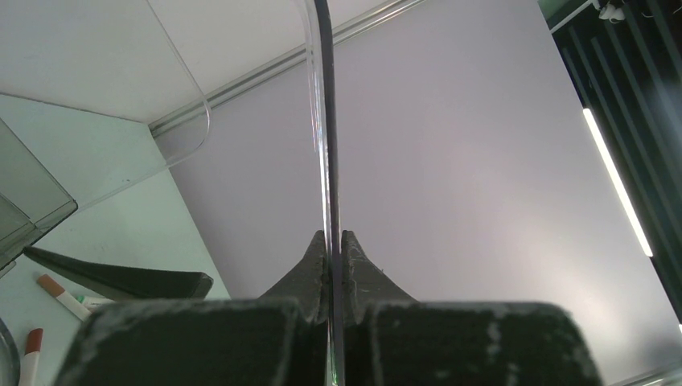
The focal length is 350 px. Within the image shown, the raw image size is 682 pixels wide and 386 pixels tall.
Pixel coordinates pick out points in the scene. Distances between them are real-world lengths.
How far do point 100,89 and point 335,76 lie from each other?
0.470 metres

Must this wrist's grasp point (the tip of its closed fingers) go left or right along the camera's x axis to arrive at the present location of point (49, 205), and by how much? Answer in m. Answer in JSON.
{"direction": "left", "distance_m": 0.255}

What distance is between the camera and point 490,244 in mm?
815

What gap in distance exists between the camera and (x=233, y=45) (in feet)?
2.161

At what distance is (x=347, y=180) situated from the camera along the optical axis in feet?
2.724

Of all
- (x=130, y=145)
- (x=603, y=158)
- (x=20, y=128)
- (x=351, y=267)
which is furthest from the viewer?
(x=603, y=158)

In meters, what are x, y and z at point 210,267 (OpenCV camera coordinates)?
(-0.308, 0.169, 0.801)

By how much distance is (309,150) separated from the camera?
0.832 m

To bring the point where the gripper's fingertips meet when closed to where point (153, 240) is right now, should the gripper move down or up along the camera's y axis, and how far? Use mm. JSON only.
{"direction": "down", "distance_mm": 69}

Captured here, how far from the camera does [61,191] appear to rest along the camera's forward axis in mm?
311

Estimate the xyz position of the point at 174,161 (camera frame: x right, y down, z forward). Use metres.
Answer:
(-0.417, -0.083, 0.855)

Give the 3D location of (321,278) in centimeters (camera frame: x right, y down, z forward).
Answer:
(-0.6, 2.2, 9.1)

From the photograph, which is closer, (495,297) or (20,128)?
(20,128)

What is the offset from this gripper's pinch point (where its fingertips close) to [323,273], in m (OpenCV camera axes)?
(-0.004, 0.004, -0.054)

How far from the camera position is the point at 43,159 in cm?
49.9

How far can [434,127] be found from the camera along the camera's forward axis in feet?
2.642

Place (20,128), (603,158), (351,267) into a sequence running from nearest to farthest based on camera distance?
(351,267) < (20,128) < (603,158)

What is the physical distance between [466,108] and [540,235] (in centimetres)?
34.5

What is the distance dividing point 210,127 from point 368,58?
16.35 inches

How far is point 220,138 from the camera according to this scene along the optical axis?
2.773ft

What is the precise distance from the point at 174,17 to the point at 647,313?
1.137 m

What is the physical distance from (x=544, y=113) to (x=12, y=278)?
0.969 metres

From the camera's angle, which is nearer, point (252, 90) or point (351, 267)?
point (351, 267)

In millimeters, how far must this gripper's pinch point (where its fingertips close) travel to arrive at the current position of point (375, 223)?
690

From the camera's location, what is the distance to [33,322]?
1.300ft

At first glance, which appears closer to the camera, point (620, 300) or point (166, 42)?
point (166, 42)

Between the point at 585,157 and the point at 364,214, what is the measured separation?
52.4 cm
